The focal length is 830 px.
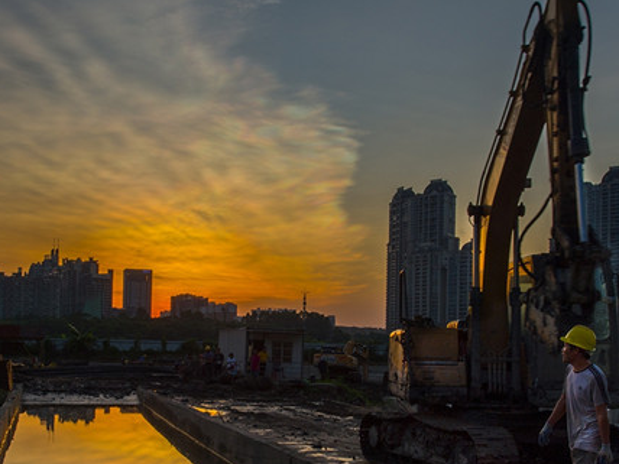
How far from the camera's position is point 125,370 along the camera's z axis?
49.0 m

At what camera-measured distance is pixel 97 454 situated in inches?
785

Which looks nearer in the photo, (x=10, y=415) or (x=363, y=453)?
(x=363, y=453)

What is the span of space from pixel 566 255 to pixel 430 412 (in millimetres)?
3266

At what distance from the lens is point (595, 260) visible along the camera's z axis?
34.0 feet

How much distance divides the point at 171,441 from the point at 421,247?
11034mm

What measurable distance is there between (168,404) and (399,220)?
10690 mm

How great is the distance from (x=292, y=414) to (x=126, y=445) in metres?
4.73

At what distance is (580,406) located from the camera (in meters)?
7.34

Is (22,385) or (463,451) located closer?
(463,451)

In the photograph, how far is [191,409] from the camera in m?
22.7

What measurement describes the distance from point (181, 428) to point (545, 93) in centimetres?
1600

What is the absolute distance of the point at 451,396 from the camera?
11624 millimetres

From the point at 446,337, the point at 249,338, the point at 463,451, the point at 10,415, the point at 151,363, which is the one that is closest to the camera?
the point at 463,451

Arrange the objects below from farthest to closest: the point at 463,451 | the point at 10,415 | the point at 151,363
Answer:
the point at 151,363 → the point at 10,415 → the point at 463,451

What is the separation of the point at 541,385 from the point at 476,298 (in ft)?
5.38

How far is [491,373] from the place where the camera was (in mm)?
11723

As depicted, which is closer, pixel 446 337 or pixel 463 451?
pixel 463 451

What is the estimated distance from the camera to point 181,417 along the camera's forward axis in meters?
23.5

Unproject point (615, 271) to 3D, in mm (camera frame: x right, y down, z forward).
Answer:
(4085, 518, 10791)

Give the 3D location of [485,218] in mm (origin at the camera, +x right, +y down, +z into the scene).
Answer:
(2645, -198, 12301)

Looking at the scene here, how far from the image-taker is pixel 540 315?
11.1m

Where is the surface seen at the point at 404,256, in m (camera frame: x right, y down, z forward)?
(1.96, 0.51, 16.95)
